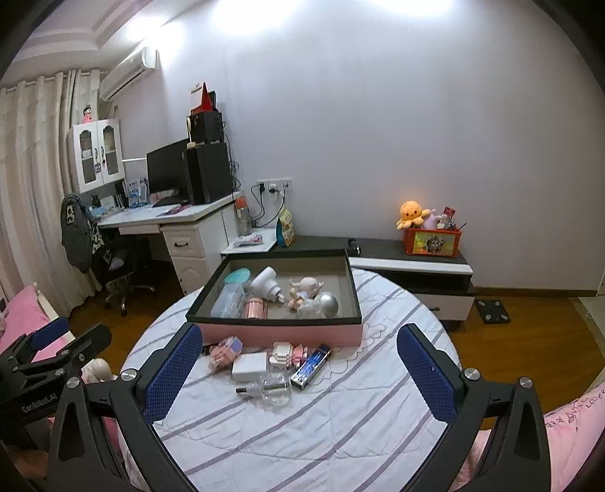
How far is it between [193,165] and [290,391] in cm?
134.4

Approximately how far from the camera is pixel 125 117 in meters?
1.548

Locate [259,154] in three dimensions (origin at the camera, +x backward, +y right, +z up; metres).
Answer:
(-1.429, -0.253, 0.696)

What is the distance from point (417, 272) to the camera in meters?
1.089

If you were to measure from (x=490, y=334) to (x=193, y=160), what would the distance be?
6.930ft

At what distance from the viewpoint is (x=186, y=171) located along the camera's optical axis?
4.059ft

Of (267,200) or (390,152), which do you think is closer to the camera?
(390,152)

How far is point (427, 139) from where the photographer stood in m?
1.089

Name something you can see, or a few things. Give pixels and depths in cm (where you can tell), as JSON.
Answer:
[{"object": "pink tray", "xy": [280, 333], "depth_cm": 33.5}, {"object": "blue lighter", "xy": [311, 365], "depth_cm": 29.9}, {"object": "clear glass bottle", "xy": [270, 388]}]

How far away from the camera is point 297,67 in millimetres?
1088

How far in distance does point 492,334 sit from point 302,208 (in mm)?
1519

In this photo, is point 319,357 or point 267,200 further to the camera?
point 267,200

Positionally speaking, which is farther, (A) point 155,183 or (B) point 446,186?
(A) point 155,183

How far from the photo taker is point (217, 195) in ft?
4.507

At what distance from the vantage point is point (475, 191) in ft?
3.666

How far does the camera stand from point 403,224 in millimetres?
1208

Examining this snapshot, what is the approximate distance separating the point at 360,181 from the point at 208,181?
36.38 inches

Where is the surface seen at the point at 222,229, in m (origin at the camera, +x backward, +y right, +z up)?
(-1.393, -0.472, 0.186)
